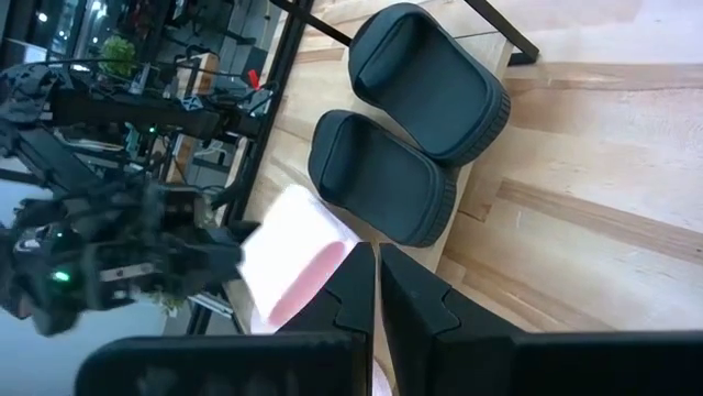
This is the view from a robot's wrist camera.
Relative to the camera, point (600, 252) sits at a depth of 24.1 centimetres.
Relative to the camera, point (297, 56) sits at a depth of 73.9 centimetres.
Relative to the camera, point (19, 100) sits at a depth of 44.8 centimetres.
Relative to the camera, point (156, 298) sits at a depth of 33.2 centimetres.
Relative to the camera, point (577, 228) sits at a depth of 25.5 centimetres.
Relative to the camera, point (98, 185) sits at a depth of 41.7 centimetres.
